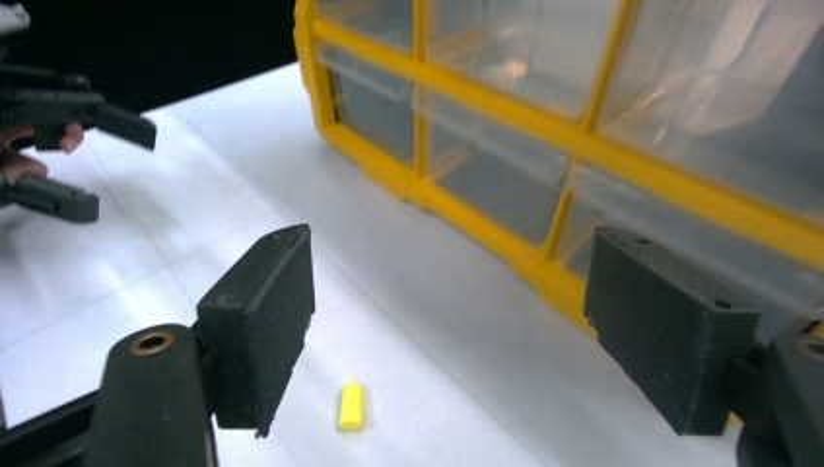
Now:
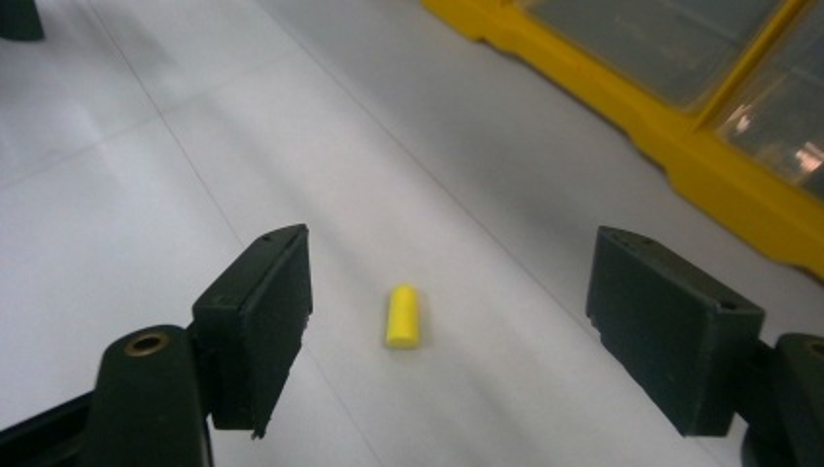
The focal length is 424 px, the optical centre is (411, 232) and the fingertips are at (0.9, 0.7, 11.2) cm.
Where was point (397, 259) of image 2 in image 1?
[347, 364]
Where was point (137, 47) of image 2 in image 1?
[149, 214]
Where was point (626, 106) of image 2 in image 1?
[503, 245]
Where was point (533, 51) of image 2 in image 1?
[442, 208]
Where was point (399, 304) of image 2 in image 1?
[348, 397]
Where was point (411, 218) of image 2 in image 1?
[358, 334]
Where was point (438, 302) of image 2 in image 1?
[378, 395]
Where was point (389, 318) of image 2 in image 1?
[341, 407]
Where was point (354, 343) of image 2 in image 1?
[315, 429]
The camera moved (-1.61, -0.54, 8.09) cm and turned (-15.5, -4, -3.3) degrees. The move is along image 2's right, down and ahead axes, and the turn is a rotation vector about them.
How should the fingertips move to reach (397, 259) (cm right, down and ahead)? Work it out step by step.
In image 1: (347, 364)
Lens distortion: small
Without the rotation = (347, 364) rotated by (15.5, 4, 3.3) degrees = (375, 242)
Parallax in x = 375 - 397 = -22 px
Pixels from centre = 375 - 411 = -36 px
Depth = (focal length × move right - pixels from centre × move ahead) / parallax = (424 × (-1.61) - (-36) × 8.09) / (-22) = (-682.64 - (-291.24)) / (-22) = -391.4 / (-22) = 17.8 cm
Right of the camera = (x - centre x) × depth / focal length = (397 - 411) × 17.8 / 424 = -0.6 cm
Down from the camera = (y - centre y) × depth / focal length = (259 - 232) × 17.8 / 424 = 1.1 cm
Offset = (right, down, depth) - fingertips = (-0.6, 1.1, 17.8) - (0.9, 0.7, 11.2) = (-1.5, 0.4, 6.6) cm
Between the fingers? no
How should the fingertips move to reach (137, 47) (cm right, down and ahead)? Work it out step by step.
In image 1: (149, 214)
Lens distortion: small
Without the rotation = (149, 214) rotated by (15.5, 4, 3.3) degrees = (181, 83)
Parallax in x = 181 - 137 = 44 px
Pixels from centre = 181 - 411 = -230 px
Depth = (focal length × move right - pixels from centre × move ahead) / parallax = (424 × (-1.61) - (-230) × 8.09) / 44 = (-682.64 - (-1860.7)) / 44 = 1178.06 / 44 = 26.8 cm
Right of the camera ≈ -17.5 cm
Down from the camera ≈ -11.8 cm
Offset = (right, down, depth) - fingertips = (-17.5, -11.8, 26.8) - (0.9, 0.7, 11.2) = (-18.4, -12.5, 15.6) cm
Between the fingers? no
